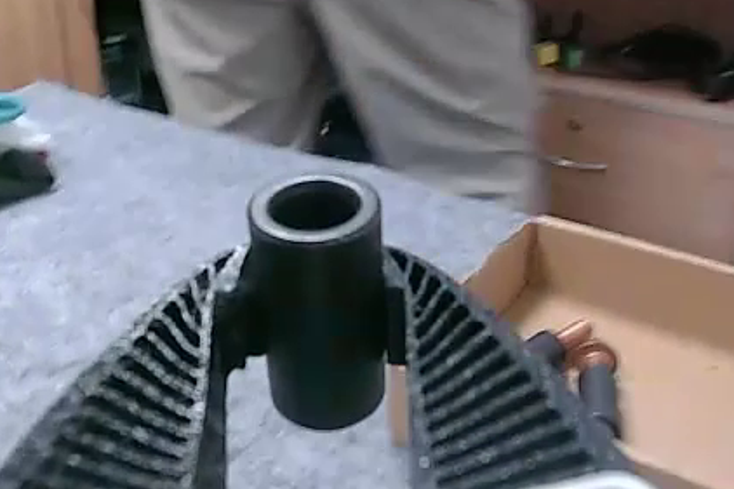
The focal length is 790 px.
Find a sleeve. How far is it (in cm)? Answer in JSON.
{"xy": [313, 300], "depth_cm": 11.6}
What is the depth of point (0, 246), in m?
0.45
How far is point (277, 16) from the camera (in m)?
0.81
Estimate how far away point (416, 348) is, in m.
0.11
